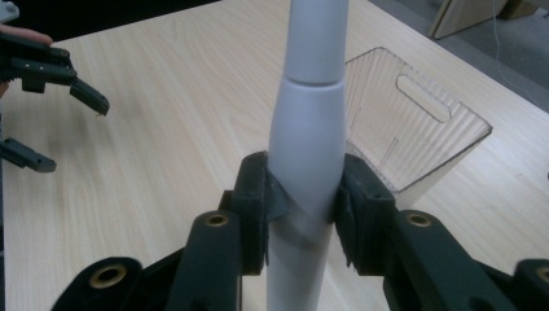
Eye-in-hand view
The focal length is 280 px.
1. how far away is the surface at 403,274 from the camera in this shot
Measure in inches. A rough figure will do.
3 inches
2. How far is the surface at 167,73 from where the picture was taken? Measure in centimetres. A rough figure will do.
39 centimetres
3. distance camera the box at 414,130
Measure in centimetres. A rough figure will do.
24 centimetres
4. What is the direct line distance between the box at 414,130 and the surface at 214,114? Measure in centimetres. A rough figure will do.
22 centimetres
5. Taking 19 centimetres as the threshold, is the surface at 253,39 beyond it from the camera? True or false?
true
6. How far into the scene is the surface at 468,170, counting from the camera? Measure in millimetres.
304 millimetres
